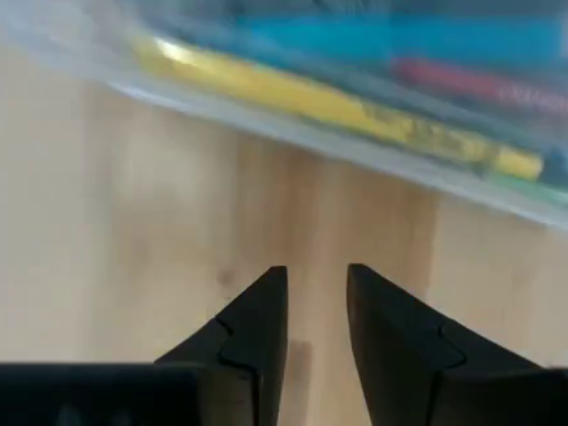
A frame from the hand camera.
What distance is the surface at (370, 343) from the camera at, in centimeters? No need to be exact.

8 centimeters

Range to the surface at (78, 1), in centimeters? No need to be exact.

15 centimeters

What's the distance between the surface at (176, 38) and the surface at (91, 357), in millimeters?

123 millimeters

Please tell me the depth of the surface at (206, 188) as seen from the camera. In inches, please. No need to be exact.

6 inches

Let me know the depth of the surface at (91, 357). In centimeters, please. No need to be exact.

16 centimeters

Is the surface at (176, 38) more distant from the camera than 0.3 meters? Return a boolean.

False

